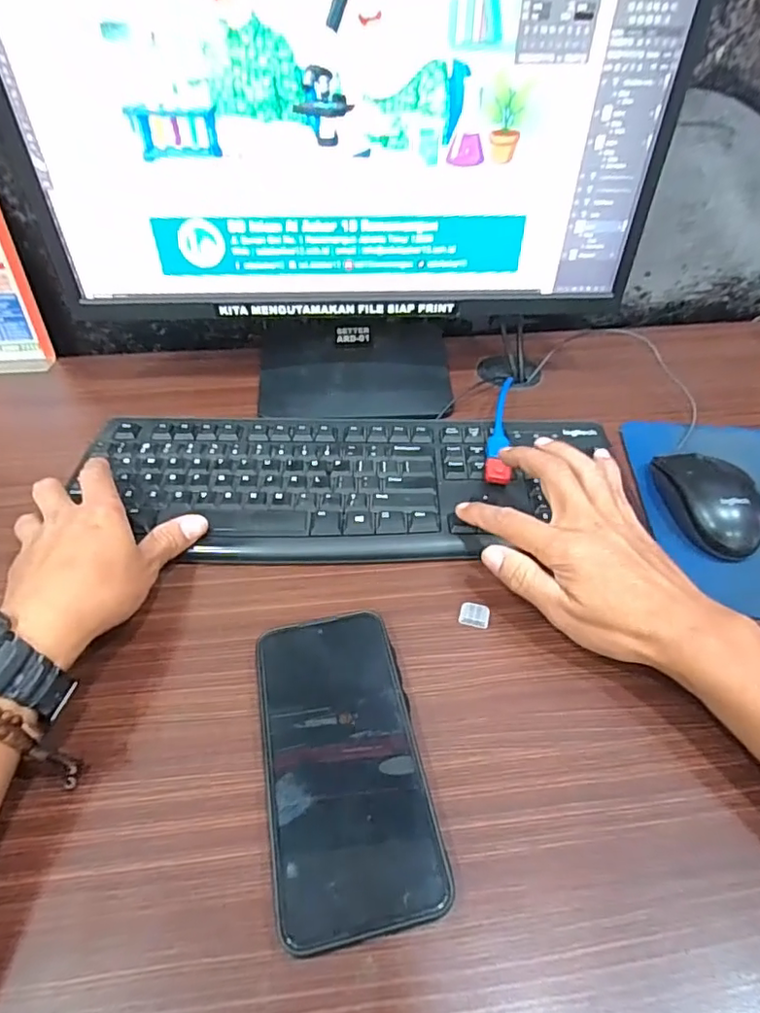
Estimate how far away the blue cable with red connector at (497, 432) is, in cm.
46.6
